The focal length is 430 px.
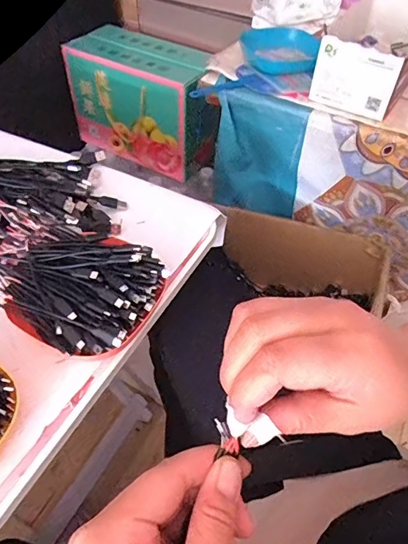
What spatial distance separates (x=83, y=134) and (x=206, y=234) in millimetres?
709

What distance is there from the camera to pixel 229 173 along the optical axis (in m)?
0.84

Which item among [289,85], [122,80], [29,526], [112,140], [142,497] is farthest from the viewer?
[112,140]

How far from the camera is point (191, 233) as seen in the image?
0.52 m

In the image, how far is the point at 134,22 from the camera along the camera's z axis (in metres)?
1.03

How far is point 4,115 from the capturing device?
0.93 meters

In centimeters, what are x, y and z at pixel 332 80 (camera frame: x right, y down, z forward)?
(19.1, -28.4, 64.6)

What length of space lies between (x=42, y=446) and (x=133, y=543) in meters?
0.21

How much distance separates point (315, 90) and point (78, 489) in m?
0.81

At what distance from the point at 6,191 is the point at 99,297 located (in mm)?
216

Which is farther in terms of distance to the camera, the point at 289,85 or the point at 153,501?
the point at 289,85

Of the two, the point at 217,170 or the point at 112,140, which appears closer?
the point at 217,170

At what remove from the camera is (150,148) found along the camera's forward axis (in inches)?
39.34

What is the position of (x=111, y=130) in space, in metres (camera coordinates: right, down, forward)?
(-0.222, -0.339, 1.041)

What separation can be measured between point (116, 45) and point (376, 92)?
597 mm

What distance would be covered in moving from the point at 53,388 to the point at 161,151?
714 millimetres

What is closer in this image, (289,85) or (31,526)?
(289,85)

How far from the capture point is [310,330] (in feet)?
0.68

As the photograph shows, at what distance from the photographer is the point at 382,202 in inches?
27.93

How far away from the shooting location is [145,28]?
1010 millimetres

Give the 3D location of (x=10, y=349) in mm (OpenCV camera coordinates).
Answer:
(-183, 73, 411)

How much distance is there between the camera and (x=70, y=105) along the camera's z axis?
3.407ft

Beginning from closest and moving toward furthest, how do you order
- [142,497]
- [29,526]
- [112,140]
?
1. [142,497]
2. [29,526]
3. [112,140]
